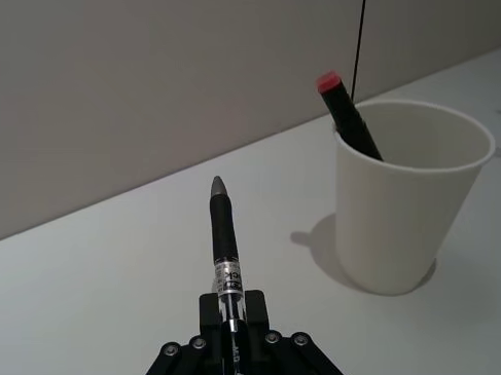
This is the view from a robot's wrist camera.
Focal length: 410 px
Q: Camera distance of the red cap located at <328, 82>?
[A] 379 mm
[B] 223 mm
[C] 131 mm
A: [B]
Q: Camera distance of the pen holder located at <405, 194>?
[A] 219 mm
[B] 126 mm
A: [A]
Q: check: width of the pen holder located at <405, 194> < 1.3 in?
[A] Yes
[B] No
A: [B]
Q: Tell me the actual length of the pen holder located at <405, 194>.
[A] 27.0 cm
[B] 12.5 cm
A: [B]
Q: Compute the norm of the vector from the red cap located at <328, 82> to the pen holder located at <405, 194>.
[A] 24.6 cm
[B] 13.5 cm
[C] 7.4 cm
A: [C]
